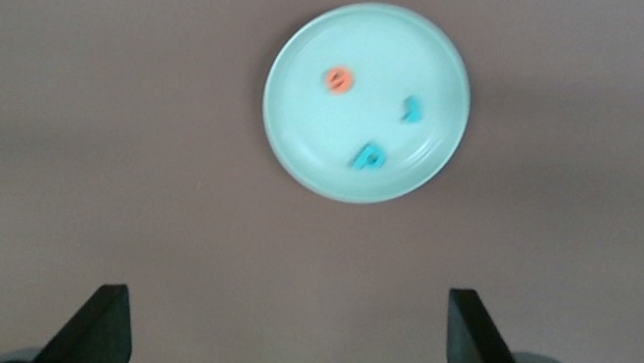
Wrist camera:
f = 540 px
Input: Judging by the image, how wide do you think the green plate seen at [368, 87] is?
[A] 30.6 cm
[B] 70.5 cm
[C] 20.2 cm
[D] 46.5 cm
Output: [C] 20.2 cm
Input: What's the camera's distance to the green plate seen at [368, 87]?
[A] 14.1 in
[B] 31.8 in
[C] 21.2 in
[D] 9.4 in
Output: [C] 21.2 in
